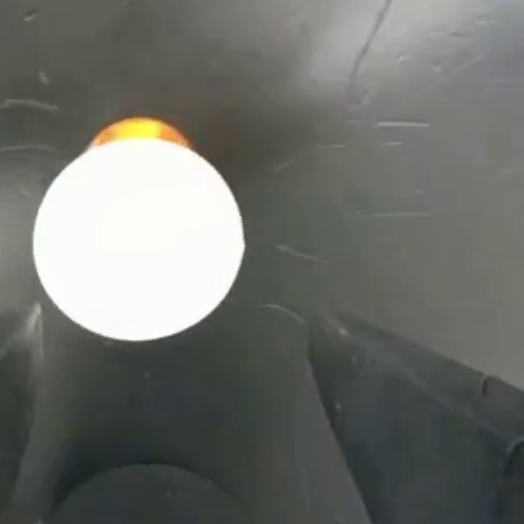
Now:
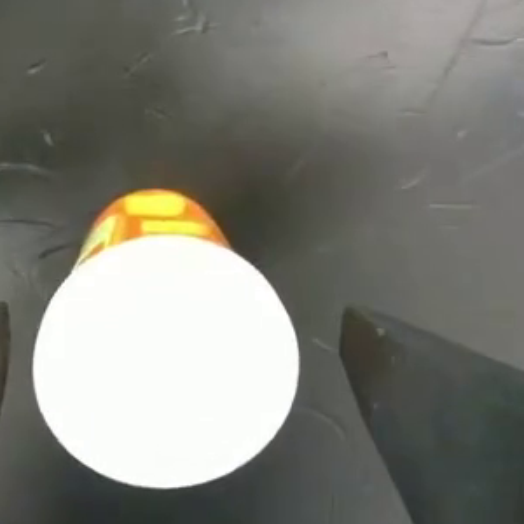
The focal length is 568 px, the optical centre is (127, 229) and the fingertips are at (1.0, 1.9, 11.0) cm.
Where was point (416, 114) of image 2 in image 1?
[362, 43]
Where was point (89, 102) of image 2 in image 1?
[80, 43]
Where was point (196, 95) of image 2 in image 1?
[172, 33]
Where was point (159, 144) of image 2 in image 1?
[142, 78]
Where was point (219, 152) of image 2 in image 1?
[194, 84]
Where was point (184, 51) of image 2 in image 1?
out of view
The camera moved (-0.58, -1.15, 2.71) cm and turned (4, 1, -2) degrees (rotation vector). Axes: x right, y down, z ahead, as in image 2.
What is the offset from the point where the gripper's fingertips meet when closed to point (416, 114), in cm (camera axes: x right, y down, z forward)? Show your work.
In image 1: (362, 43)
Lens distortion: small
With the camera's turn undone = (362, 43) rotated by (-4, -1, 2) degrees = (352, 95)
Disparity in x = 352 − 416 = -64 px
Pixels from centre = 352 − 127 = 225 px
Depth = (focal length × move right − pixels from centre × move ahead) ÷ disparity = (568 × (-0.58) − 225 × 2.71) ÷ (-64) = (-329.44 − 609.75) ÷ (-64) = -939.19 ÷ (-64) = 14.7 cm
Right of the camera = (x − centre x) × depth ÷ focal length = (416 − 127) × 14.7 ÷ 568 = 7.5 cm
Down from the camera = (y − centre y) × depth ÷ focal length = (114 − 229) × 14.7 ÷ 568 = -3.0 cm
From the fingertips = (right, down, depth) − fingertips = (7.5, -3.0, 14.7) − (1.0, 1.9, 11.0) = (6.5, -4.9, 3.7) cm
If I closed now, would that point be between the fingertips? no
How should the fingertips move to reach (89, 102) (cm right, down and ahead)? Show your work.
In image 1: (80, 43)
Lens distortion: small
With the camera's turn undone = (80, 43) rotated by (-4, -1, 2) degrees = (77, 84)
Disparity in y = 84 − 102 = -18 px
Pixels from centre = 84 − 229 = -145 px
Depth = (focal length × move down − pixels from centre × move ahead) ÷ disparity = (568 × (-1.15) − (-145) × 2.71) ÷ (-18) = (-653.2 − (-392.95)) ÷ (-18) = -260.25 ÷ (-18) = 14.5 cm
Right of the camera = (x − centre x) × depth ÷ focal length = (89 − 127) × 14.5 ÷ 568 = -1.0 cm
Down from the camera = (y − centre y) × depth ÷ focal length = (102 − 229) × 14.5 ÷ 568 = -3.2 cm
From the fingertips = (right, down, depth) − fingertips = (-1.0, -3.2, 14.5) − (1.0, 1.9, 11.0) = (-2.0, -5.1, 3.5) cm
If I closed now, would that point be between the fingertips? no
